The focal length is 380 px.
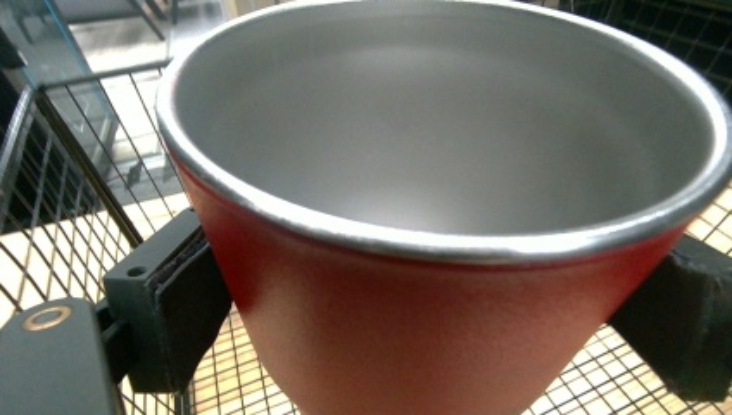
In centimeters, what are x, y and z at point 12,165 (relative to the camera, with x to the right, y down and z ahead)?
(-10.8, -1.3, 11.4)

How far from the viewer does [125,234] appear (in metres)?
0.207

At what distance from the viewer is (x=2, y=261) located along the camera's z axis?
297 millimetres

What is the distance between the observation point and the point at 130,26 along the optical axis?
2260 mm

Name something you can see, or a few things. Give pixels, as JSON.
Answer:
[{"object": "red cup", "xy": [415, 286]}]

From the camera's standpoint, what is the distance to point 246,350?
0.234 m

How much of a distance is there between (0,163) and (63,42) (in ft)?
5.292

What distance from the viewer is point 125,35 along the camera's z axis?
7.419 feet

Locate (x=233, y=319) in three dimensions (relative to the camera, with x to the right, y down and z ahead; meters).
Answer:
(-0.089, 0.075, 0.251)

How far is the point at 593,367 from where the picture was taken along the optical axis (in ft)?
0.717

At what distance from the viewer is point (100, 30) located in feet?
7.210

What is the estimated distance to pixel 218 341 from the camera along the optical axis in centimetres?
23.8
